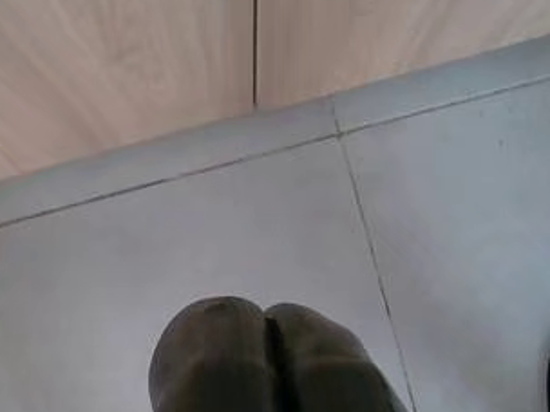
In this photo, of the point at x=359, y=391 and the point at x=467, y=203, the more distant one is the point at x=467, y=203.
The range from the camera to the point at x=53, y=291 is 0.66 meters.
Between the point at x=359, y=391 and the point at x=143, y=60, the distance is 0.43 meters.
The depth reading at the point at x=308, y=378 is 0.07 meters.
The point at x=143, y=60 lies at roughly 0.47 meters from the camera.
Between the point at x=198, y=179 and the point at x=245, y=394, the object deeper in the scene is the point at x=198, y=179.
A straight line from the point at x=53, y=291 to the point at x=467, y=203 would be 0.39 meters long.
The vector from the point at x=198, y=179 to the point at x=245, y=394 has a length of 0.62 meters.
